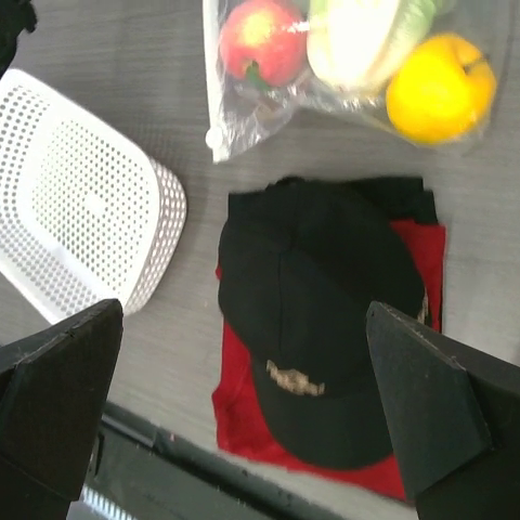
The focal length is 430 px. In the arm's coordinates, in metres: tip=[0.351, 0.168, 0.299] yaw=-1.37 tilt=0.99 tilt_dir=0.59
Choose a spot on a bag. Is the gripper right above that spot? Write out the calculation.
Bag: pixel (411, 69)
Where the gripper would land: (370, 288)
Gap right in the image ≈ 0.023 m
Gap up in the image ≈ 0.168 m
Image right, in the arm's axes = (cos(yaw), sin(yaw)) = (cos(-1.37), sin(-1.37)) = (0.199, -0.980)
Image up, in the arm's axes = (-sin(yaw), cos(yaw)) = (0.980, 0.199)
Move = gap right * image right + gap up * image up = 0.023 * (0.199, -0.980) + 0.168 * (0.980, 0.199) = (0.169, 0.011) m
New position = tip + move = (0.351, 0.168) + (0.169, 0.011) = (0.520, 0.179) m
Distance to move = sqrt(0.169^2 + 0.011^2) = 0.169 m
Lined up (within 0.02 m)? 0.169 >= 0.02, so no
